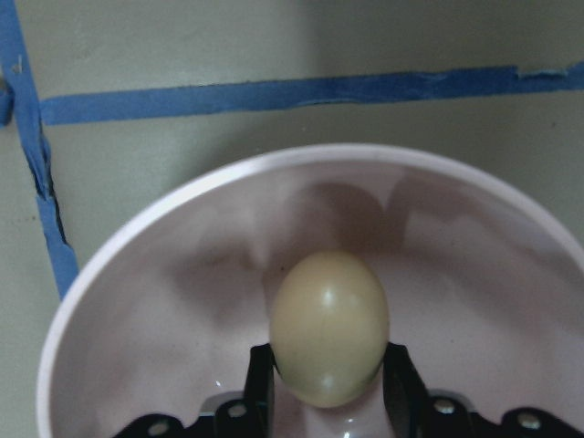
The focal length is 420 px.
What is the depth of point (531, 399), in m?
0.136
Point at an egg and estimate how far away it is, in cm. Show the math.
Pixel: (329, 319)
Endpoints: (329, 251), (329, 406)
Span in pixels = 406 − 251 = 155 px
Actual span ≈ 4.9 cm
Depth = focal length × actual span / span in pixels = 420 × 4.9 / 155 = 13.3 cm
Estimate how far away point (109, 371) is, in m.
0.126
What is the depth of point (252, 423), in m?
0.108
